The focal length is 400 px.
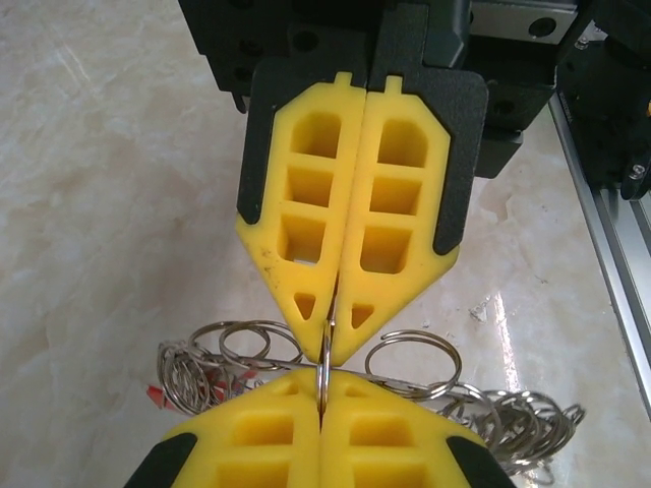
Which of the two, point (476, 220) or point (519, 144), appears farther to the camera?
point (476, 220)

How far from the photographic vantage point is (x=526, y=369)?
28.5cm

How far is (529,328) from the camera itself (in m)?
0.298

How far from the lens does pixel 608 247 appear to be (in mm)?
327

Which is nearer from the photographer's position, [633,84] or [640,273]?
[640,273]

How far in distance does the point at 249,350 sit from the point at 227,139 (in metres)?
0.220

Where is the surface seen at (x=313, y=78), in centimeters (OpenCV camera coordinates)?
(-0.1, -3.8, 8.9)

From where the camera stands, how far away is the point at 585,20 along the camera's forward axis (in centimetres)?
9.7

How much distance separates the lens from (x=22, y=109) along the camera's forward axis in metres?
0.451

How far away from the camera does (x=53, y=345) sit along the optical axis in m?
0.313

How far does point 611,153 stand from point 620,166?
16 mm

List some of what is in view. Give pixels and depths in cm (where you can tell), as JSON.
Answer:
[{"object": "aluminium rail", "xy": [610, 255], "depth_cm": 32.4}, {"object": "keyring", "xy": [323, 356]}]

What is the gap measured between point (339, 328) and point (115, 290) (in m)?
0.301

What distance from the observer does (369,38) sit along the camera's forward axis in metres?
0.094

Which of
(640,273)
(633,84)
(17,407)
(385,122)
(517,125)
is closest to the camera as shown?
(385,122)

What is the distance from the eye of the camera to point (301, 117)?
0.292 feet

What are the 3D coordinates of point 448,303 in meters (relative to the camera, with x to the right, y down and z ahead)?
(0.101, 0.044, 0.312)
